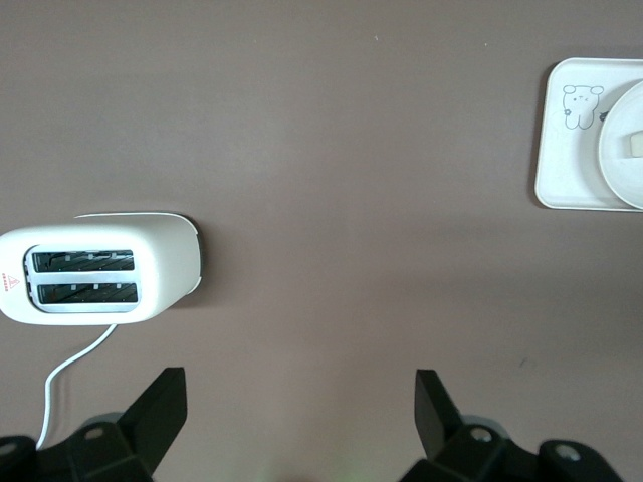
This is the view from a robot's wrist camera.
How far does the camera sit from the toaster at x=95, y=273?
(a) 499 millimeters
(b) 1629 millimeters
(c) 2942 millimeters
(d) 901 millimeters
a
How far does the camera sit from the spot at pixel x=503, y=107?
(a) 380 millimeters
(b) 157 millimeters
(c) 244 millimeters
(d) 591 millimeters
d
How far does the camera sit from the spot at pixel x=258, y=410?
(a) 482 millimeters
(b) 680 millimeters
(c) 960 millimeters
b
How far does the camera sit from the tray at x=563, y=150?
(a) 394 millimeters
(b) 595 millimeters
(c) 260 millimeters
b
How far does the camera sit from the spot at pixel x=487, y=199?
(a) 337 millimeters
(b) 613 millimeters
b
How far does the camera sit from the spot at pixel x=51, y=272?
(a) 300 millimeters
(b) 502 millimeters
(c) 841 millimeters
b
